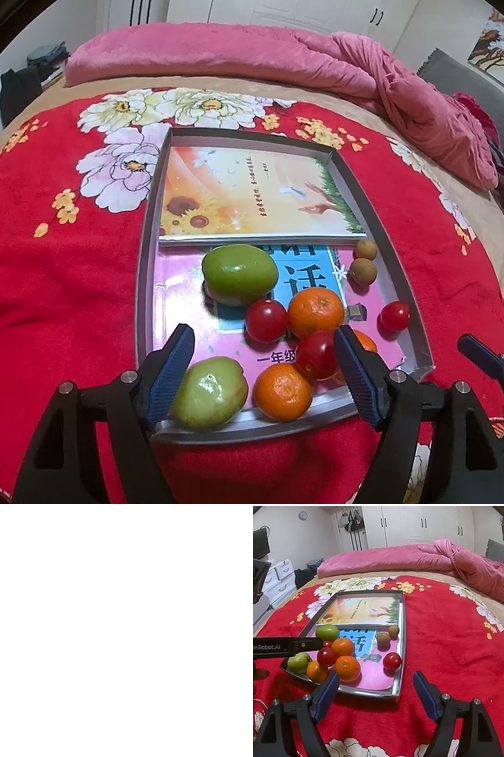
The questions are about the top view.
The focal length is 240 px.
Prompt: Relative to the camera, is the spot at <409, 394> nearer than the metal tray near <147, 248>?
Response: Yes

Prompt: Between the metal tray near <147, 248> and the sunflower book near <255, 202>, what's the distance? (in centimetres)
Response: 11.4

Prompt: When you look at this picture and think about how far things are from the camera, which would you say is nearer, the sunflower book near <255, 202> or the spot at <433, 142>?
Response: sunflower book near <255, 202>

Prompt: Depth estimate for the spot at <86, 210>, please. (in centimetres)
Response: 19.0

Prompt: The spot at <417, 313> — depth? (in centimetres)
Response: 17.7

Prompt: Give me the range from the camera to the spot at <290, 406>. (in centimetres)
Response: 12.0

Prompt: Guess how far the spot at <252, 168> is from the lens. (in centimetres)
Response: 26.5

